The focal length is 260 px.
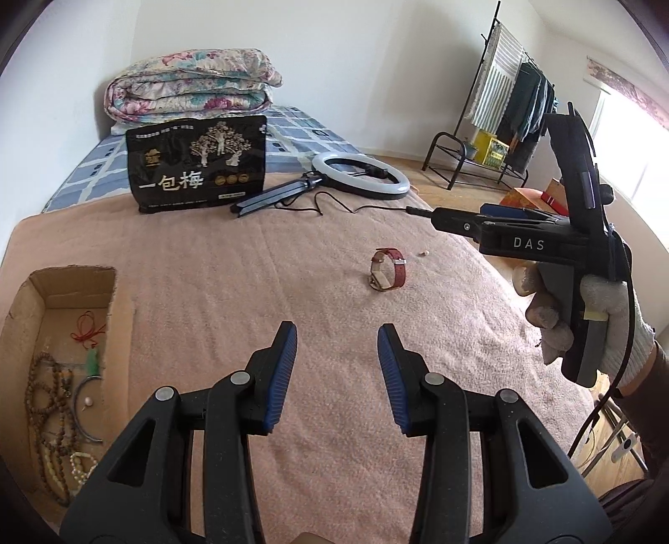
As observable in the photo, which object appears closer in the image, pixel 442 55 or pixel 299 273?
pixel 299 273

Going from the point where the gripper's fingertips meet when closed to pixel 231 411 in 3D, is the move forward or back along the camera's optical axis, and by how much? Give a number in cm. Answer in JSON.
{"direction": "back", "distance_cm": 6.8}

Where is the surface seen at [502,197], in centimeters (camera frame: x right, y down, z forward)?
(166.3, -65.5, 212.4)

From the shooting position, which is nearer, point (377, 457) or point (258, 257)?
point (377, 457)

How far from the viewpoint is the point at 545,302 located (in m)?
0.152

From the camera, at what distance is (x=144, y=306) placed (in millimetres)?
234

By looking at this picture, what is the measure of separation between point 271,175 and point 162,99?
2.261 ft

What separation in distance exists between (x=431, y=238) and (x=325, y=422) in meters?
0.393

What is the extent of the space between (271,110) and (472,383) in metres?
1.402

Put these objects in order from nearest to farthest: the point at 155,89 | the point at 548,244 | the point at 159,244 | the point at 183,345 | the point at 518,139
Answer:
the point at 548,244
the point at 183,345
the point at 159,244
the point at 155,89
the point at 518,139

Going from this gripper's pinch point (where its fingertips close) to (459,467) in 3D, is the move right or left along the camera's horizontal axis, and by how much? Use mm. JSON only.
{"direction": "right", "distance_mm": 31}

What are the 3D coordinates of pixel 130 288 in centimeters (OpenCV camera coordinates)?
(-25.1, 3.1, 24.2)

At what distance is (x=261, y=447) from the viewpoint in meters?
0.170

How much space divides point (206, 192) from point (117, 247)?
173mm

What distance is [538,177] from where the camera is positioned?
215.2 centimetres

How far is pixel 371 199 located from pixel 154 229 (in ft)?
1.398

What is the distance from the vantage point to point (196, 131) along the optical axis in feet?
1.021

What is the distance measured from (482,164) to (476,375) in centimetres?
213.1

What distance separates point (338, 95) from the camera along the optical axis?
1.450m

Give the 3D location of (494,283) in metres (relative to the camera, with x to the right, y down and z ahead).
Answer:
(0.301, 0.038, 0.423)

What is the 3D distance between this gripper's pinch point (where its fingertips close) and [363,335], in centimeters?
16.1

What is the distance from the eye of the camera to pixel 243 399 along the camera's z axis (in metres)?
0.071

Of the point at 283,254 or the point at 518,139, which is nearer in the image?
the point at 283,254

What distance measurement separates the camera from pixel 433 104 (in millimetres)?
1746

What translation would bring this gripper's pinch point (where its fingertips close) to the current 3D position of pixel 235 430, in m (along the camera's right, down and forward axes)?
(-0.027, 0.010, -0.075)

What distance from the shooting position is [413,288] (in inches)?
14.20

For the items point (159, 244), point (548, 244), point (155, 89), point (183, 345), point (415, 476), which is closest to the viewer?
point (548, 244)
